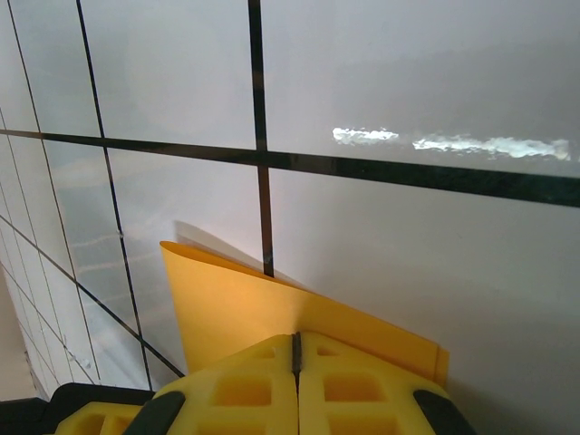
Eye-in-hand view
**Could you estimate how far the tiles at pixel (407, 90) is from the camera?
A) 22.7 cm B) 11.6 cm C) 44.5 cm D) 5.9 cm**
D) 5.9 cm

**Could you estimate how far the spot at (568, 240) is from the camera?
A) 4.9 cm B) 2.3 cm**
A) 4.9 cm

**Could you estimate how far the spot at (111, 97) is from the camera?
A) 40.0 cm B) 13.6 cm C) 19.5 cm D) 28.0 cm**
B) 13.6 cm

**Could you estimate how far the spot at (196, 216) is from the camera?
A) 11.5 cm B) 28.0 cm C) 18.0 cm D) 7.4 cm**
A) 11.5 cm

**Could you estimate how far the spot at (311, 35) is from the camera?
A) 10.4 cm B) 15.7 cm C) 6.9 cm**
C) 6.9 cm

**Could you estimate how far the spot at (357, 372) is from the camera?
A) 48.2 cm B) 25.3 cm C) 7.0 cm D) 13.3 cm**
C) 7.0 cm

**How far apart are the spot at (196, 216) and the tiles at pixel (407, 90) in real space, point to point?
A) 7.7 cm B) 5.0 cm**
A) 7.7 cm

